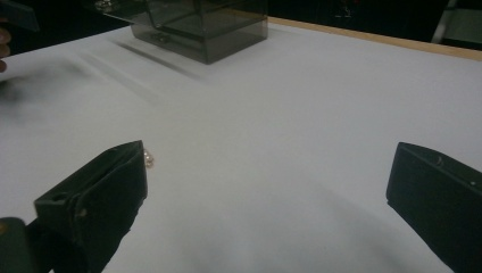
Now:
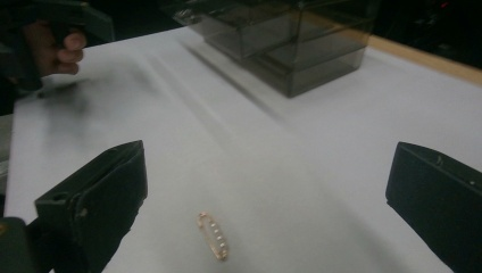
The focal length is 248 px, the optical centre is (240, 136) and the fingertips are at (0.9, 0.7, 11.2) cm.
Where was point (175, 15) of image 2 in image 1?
[95, 5]
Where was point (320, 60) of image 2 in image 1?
[227, 30]
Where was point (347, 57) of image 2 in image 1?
[253, 28]
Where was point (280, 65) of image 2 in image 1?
[193, 36]
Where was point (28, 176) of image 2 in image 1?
out of view
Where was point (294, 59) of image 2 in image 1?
[203, 28]
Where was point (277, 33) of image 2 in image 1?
[183, 8]
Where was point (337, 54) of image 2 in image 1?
[242, 24]
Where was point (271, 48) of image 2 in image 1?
[178, 18]
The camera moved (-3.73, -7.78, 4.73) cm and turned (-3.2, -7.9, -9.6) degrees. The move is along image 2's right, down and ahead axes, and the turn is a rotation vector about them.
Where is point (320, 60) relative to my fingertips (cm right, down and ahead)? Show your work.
Match in image 1: (227, 30)
Lens distortion: small
Corrected for the turn = (227, 30) rotated by (3.2, 7.9, 9.6) degrees = (281, 15)
Parallax in y = 15 - 60 = -45 px
Pixels from centre = 15 - 136 = -121 px
Depth = (focal length * move down - pixels from centre * move ahead) / parallax = (248 * (-7.78) - (-121) * 4.73) / (-45) = (-1929.44 - (-572.33)) / (-45) = -1357.11 / (-45) = 30.2 cm
Right of the camera = (x - centre x) * depth / focal length = (320 - 240) * 30.2 / 248 = 9.7 cm
Down from the camera = (y - centre y) * depth / focal length = (60 - 136) * 30.2 / 248 = -9.3 cm
Offset = (right, down, depth) - fingertips = (9.7, -9.3, 30.2) - (0.9, 0.7, 11.2) = (8.8, -10.0, 19.0) cm
Is that point where the fingertips would close? no
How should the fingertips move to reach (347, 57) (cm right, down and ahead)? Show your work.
Match in image 1: (253, 28)
Lens distortion: small
Corrected for the turn = (253, 28) rotated by (3.2, 7.9, 9.6) degrees = (309, 15)
Parallax in y = 15 - 57 = -42 px
Pixels from centre = 15 - 136 = -121 px
Depth = (focal length * move down - pixels from centre * move ahead) / parallax = (248 * (-7.78) - (-121) * 4.73) / (-42) = (-1929.44 - (-572.33)) / (-42) = -1357.11 / (-42) = 32.3 cm
Right of the camera = (x - centre x) * depth / focal length = (347 - 240) * 32.3 / 248 = 13.9 cm
Down from the camera = (y - centre y) * depth / focal length = (57 - 136) * 32.3 / 248 = -10.3 cm
Offset = (right, down, depth) - fingertips = (13.9, -10.3, 32.3) - (0.9, 0.7, 11.2) = (13.0, -11.0, 21.1) cm
Is that point where the fingertips would close? no
